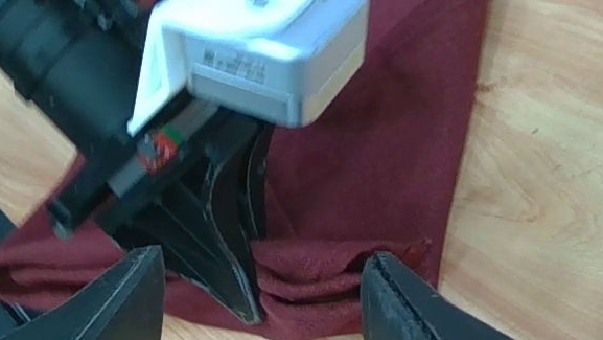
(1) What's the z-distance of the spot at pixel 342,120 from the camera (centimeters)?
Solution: ~34.0cm
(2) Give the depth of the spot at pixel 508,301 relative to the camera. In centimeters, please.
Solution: ~27.8cm
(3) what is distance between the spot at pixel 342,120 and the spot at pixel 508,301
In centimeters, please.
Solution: ~11.9cm
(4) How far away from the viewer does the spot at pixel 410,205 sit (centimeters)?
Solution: ~31.1cm
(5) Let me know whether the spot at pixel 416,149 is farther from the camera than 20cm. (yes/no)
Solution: yes
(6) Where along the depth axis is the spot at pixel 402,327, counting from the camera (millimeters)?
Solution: ~103mm
